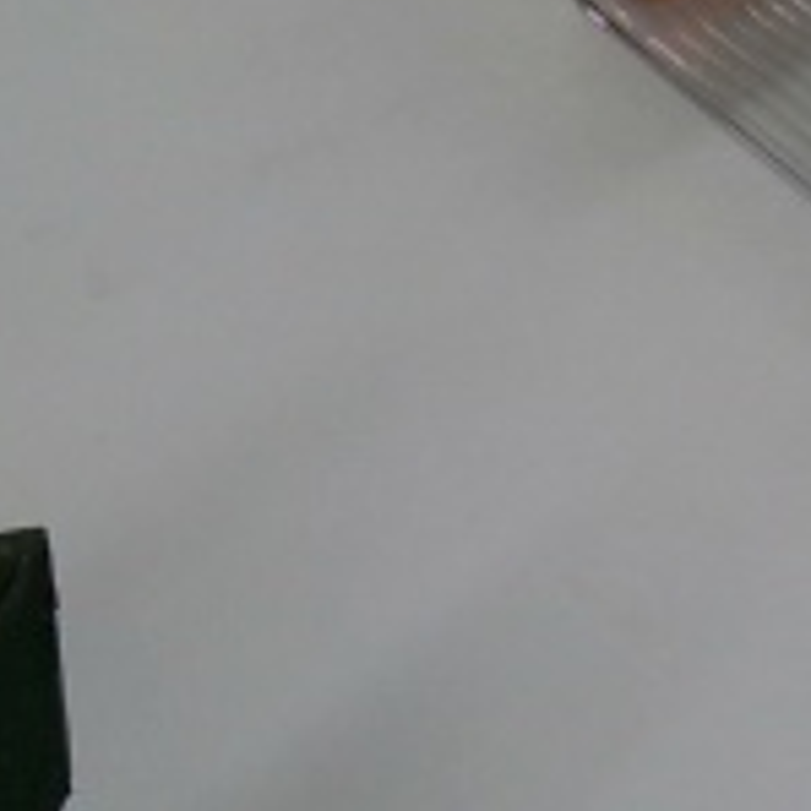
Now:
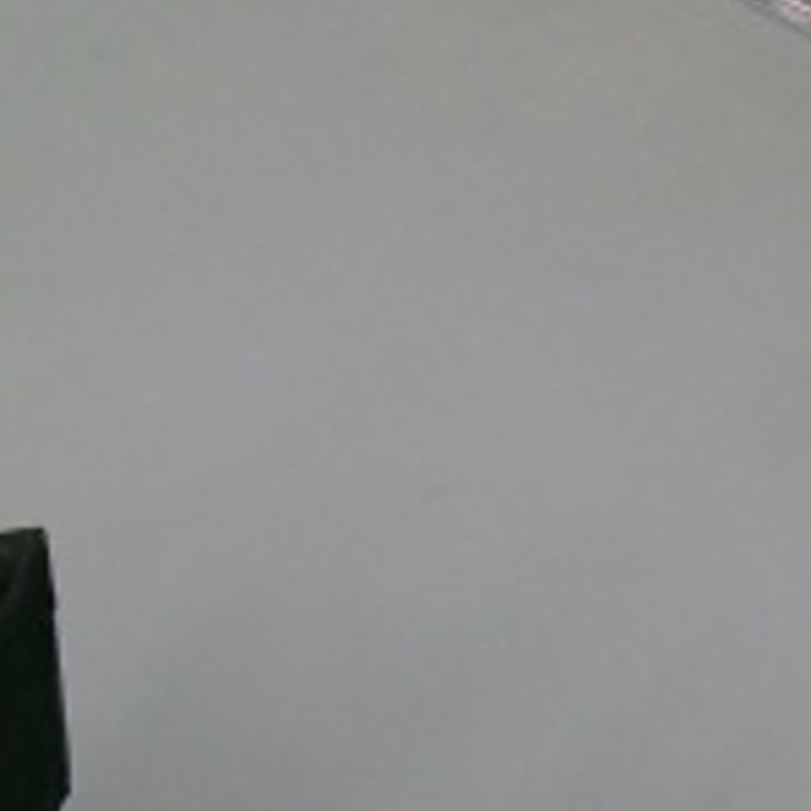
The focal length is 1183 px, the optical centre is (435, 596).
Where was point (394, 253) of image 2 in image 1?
[426, 591]
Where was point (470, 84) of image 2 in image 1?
[504, 322]
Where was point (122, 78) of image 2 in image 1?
[124, 324]
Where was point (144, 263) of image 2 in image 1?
[160, 620]
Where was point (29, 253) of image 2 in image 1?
hidden
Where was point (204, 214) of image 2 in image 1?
[222, 542]
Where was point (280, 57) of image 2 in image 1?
[298, 283]
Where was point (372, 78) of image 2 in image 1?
[400, 318]
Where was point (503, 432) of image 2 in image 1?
out of view
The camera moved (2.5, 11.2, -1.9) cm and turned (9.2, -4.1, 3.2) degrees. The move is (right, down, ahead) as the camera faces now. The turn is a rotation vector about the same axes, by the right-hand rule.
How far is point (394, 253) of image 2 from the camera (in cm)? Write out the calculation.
Match in image 1: (426, 591)
Lens distortion: small
With the camera's turn undone = (426, 591) rotated by (-9.2, 4.1, -3.2) degrees = (516, 781)
Parallax in y = 781 - 253 = 528 px
Pixels from centre = 781 - 596 = 185 px
Depth = (focal length × move down - pixels from centre × move ahead) / parallax = (1183 × 11.2 - 185 × (-1.9)) / 528 = (13249.6 - (-351.5)) / 528 = 13601.1 / 528 = 25.8 cm
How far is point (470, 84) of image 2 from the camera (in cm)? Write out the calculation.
Match in image 1: (504, 322)
Lens distortion: small
With the camera's turn undone = (504, 322) rotated by (-9.2, 4.1, -3.2) degrees = (577, 510)
Parallax in y = 510 - 84 = 426 px
Pixels from centre = 510 - 596 = -86 px
Depth = (focal length × move down - pixels from centre × move ahead) / parallax = (1183 × 11.2 - (-86) × (-1.9)) / 426 = (13249.6 - 163.4) / 426 = 13086.2 / 426 = 30.7 cm
